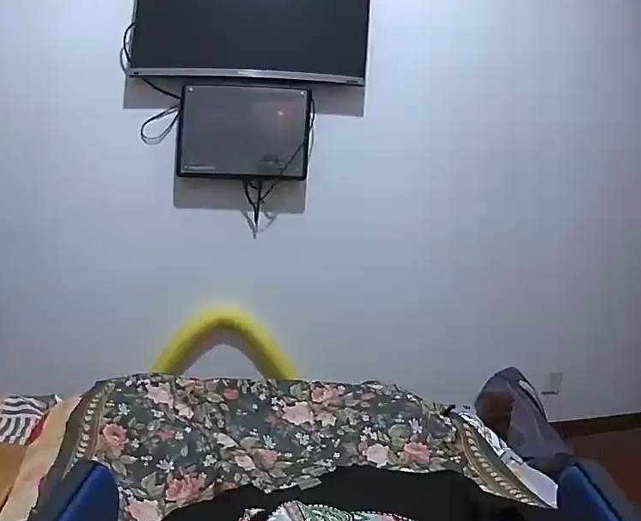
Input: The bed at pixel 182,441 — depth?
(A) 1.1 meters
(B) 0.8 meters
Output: B
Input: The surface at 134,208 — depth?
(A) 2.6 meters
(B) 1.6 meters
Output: B
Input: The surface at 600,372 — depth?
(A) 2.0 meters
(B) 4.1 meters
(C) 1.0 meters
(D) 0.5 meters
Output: A
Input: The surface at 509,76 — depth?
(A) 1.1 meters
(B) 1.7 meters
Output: B
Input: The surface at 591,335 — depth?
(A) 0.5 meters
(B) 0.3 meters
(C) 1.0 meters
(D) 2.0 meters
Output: D
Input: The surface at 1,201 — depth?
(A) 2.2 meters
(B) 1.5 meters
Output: B
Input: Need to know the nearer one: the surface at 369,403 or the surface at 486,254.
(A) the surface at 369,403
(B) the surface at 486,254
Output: A
